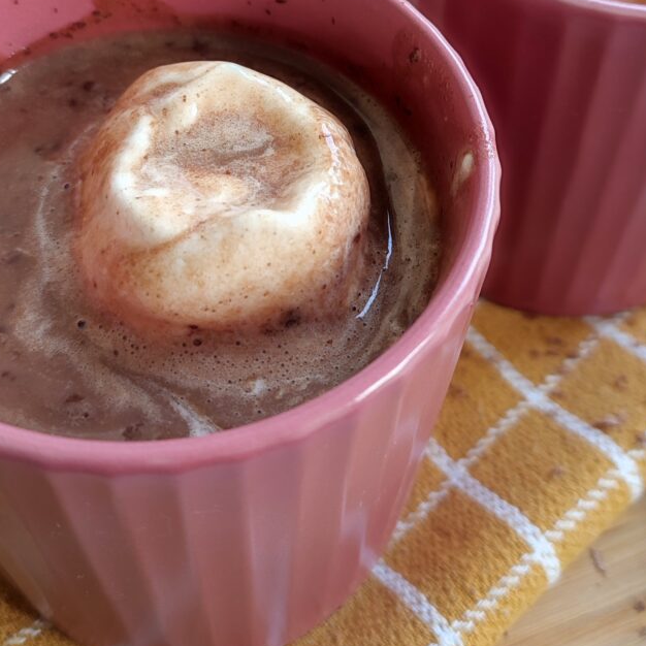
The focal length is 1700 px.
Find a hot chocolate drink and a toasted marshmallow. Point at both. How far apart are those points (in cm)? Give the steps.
Hot chocolate drink: at (157, 238), depth ≈ 20.9 cm
Toasted marshmallow: at (219, 202), depth ≈ 21.7 cm
Offset in the image plane ≈ 0.8 cm
Depth offset = 21.7 − 20.9 = 0.8 cm
Distance = √(offset in the image plane² + depth offset²) = √(0.8² + 0.8²) = 1.1 cm
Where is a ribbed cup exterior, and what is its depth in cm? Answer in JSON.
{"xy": [196, 526], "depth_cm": 19.5}
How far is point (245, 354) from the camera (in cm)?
21.1
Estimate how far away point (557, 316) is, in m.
0.28
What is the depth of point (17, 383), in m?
0.21
